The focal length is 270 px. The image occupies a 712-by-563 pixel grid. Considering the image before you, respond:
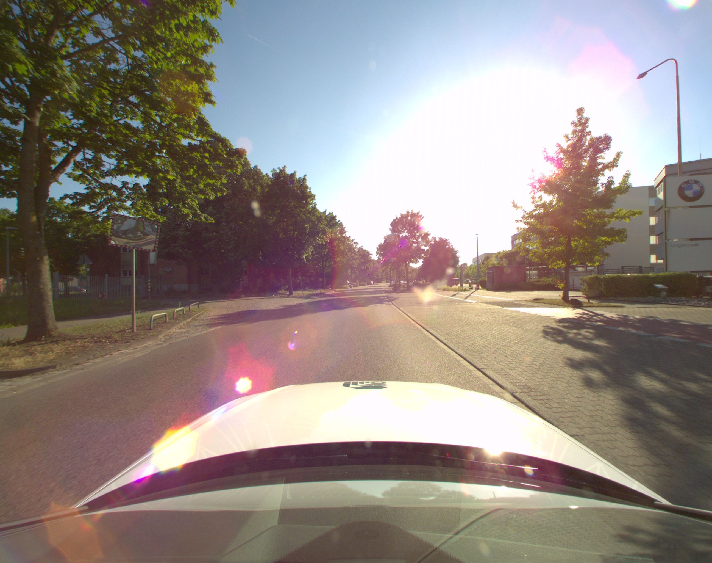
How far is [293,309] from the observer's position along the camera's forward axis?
1582 cm

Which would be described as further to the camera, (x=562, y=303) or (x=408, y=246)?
(x=408, y=246)

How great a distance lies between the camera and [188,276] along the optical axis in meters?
39.0

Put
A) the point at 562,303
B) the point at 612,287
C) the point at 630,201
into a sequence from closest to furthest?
the point at 562,303, the point at 612,287, the point at 630,201

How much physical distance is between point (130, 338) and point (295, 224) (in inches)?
762

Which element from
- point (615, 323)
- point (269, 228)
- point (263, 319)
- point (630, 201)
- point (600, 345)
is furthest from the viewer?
point (630, 201)

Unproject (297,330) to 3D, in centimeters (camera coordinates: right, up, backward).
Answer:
(-200, -158, -838)

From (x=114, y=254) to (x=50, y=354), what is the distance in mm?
46403

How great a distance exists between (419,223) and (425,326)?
92.4 ft

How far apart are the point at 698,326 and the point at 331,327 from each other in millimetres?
9961

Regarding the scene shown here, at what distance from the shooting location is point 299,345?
645cm

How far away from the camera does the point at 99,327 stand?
29.7ft

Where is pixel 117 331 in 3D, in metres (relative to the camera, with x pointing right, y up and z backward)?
(-7.63, -1.57, -8.33)

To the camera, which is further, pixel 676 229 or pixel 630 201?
pixel 630 201

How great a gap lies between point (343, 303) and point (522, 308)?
35.7 ft

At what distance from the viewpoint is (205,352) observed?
6.18 meters

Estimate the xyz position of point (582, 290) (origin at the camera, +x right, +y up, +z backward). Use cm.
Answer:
(1360, -62, -1636)

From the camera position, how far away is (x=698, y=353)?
4833 millimetres

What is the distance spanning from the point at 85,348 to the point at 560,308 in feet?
52.8

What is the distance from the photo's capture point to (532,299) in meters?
16.2

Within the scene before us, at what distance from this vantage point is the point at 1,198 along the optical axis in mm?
8237

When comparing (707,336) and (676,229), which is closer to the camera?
(707,336)

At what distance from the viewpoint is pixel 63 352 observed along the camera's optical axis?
230 inches
